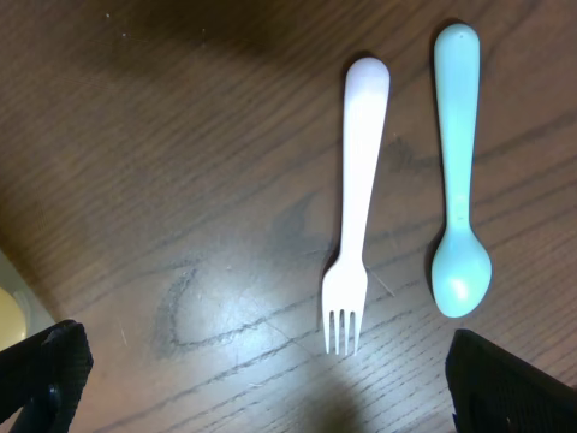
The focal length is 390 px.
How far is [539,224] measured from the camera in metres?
0.227

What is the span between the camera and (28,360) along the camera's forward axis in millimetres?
73

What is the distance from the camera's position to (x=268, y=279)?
0.223 metres

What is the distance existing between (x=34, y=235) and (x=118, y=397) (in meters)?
0.112

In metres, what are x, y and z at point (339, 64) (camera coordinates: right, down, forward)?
(0.025, -0.077, 0.198)

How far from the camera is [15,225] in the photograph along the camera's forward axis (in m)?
0.204

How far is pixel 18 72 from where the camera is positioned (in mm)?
186

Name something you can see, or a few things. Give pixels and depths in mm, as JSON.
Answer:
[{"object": "spoon", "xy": [458, 158], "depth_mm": 209}, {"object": "fork", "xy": [361, 194], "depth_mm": 207}]

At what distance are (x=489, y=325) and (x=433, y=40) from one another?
0.545 ft

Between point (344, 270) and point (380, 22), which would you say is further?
point (344, 270)

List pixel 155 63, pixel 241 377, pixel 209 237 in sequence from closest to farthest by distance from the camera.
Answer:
pixel 155 63
pixel 209 237
pixel 241 377

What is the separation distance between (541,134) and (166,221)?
0.206 metres

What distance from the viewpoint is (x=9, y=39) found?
0.182 m

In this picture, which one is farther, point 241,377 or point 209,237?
point 241,377

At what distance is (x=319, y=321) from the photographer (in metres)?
0.232

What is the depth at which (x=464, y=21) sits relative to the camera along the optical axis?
0.197m

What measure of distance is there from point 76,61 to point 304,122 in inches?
4.69

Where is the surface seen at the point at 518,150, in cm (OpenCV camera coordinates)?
(12.3, -3.5, 21.6)
